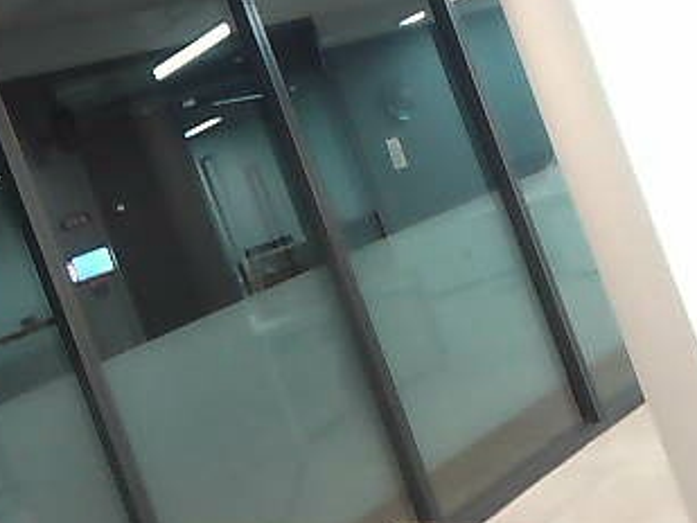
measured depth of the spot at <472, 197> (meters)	4.4
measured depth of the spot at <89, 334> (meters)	3.2
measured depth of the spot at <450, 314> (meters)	4.2
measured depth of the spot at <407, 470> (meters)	3.8
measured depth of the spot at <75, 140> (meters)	3.4
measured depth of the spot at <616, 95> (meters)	2.1
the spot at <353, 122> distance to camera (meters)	4.1
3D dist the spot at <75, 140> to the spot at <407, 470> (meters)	1.7
